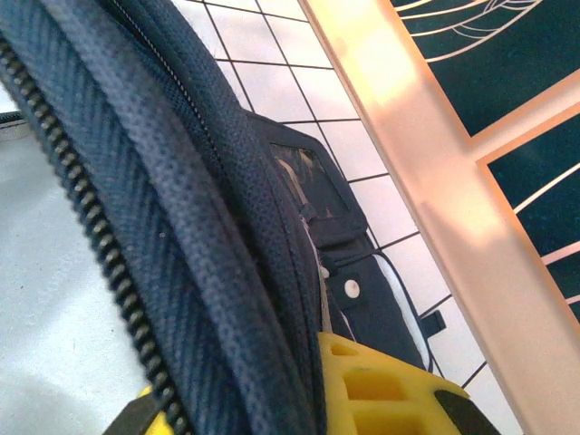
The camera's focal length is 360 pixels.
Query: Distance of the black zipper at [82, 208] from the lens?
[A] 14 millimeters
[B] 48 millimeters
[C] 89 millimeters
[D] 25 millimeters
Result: [B] 48 millimeters
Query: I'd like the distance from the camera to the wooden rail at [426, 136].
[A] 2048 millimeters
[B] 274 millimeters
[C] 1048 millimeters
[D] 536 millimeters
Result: [D] 536 millimeters
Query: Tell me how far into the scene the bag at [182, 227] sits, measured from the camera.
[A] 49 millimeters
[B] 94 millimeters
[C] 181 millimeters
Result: [A] 49 millimeters
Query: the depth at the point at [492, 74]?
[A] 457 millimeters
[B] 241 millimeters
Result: [A] 457 millimeters
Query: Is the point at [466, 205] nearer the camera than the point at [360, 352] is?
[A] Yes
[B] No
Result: [B] No
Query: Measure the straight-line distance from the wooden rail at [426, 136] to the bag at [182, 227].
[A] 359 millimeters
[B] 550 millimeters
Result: [B] 550 millimeters
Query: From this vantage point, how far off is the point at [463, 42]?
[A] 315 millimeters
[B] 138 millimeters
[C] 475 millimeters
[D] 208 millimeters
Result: [C] 475 millimeters
